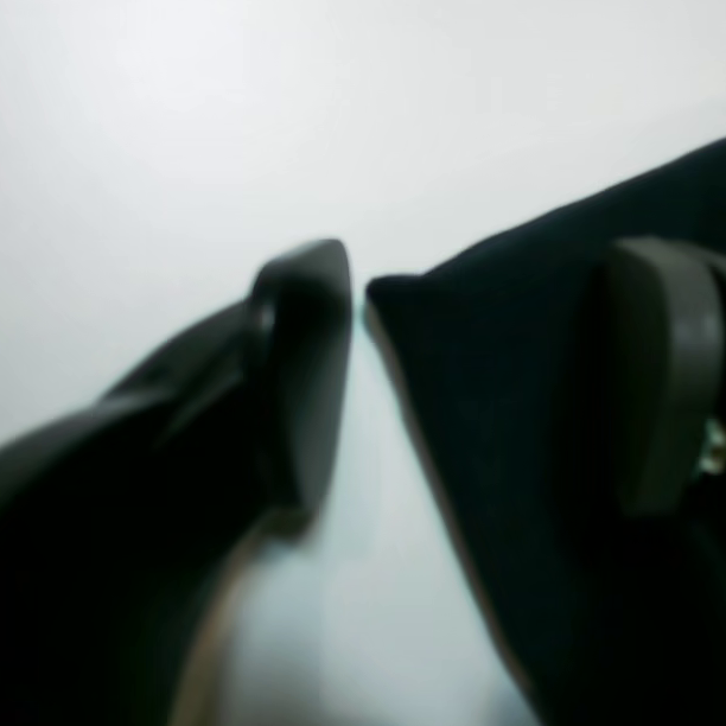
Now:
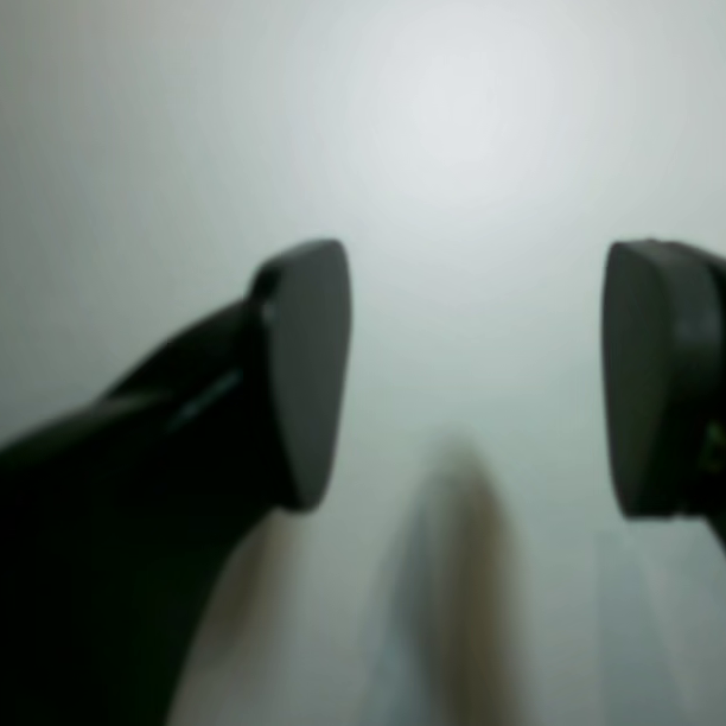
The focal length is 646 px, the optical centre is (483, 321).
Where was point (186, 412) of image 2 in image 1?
on the gripper
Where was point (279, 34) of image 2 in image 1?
out of view
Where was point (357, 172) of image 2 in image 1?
out of view
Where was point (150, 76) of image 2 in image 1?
out of view
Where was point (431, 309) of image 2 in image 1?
out of view
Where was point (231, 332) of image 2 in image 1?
on the gripper
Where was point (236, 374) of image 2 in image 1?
on the gripper
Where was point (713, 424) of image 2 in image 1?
on the gripper
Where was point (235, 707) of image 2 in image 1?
out of view
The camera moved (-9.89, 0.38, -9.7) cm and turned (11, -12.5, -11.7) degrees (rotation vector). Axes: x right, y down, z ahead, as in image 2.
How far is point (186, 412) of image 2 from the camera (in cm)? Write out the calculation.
In image 1: it moves with the camera, so can't triangulate
Depth ≈ 7.0 cm
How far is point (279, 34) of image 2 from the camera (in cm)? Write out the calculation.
In image 1: out of view, so can't triangulate
Depth ≈ 18.9 cm
